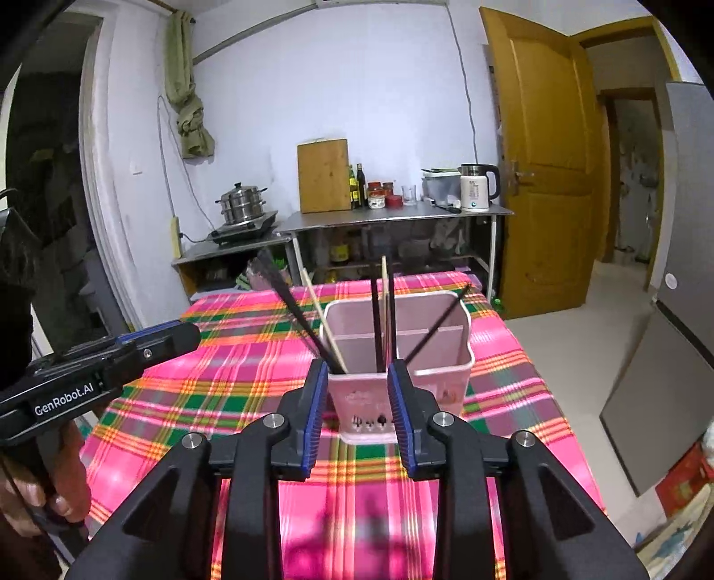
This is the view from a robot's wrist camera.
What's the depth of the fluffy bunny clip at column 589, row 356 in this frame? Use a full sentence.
I'd need a view that shows the fluffy bunny clip, and this one doesn't.
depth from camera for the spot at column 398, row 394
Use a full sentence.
The spot at column 398, row 394 has a depth from the camera of 0.10 m.
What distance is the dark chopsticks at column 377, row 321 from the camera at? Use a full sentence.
In this image, the depth of the dark chopsticks at column 377, row 321 is roughly 0.22 m.
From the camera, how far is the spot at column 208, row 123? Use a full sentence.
Seen from the camera, the spot at column 208, row 123 lies at a depth of 1.36 m.
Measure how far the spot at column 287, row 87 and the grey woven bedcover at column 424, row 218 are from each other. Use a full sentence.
I can't tell, because I don't see any grey woven bedcover.
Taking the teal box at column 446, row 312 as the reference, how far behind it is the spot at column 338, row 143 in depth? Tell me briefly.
I can't see the teal box here.
